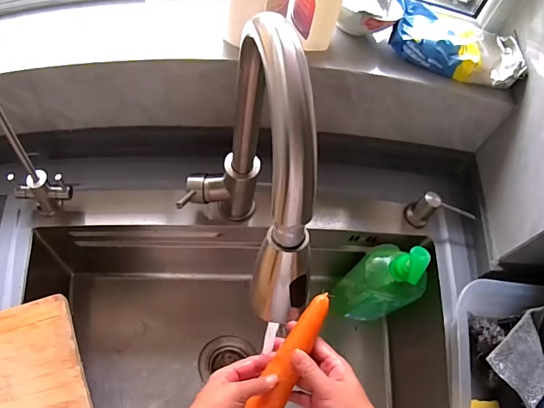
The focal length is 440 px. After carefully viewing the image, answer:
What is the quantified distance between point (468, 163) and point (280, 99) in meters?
0.584

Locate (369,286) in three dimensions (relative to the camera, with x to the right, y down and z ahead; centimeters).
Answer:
(14.8, 12.1, 64.8)

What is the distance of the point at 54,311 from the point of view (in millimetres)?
524

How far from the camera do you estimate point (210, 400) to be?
406 millimetres

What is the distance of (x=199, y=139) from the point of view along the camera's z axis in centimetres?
69.2

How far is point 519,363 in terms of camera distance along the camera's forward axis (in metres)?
0.491

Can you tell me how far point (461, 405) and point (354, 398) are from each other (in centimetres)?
18.9

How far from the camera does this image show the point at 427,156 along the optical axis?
72.0 centimetres

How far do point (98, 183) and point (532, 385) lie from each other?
28.88 inches

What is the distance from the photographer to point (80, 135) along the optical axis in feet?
2.130

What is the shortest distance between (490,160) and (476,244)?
14.6 centimetres

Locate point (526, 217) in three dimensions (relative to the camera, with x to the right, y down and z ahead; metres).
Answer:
(0.375, 0.002, 0.577)

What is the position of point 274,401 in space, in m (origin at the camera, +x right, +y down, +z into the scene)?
(0.003, 0.219, 0.458)

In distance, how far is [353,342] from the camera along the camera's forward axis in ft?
3.405

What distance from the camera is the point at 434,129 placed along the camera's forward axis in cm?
67.4

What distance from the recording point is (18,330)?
0.506 metres
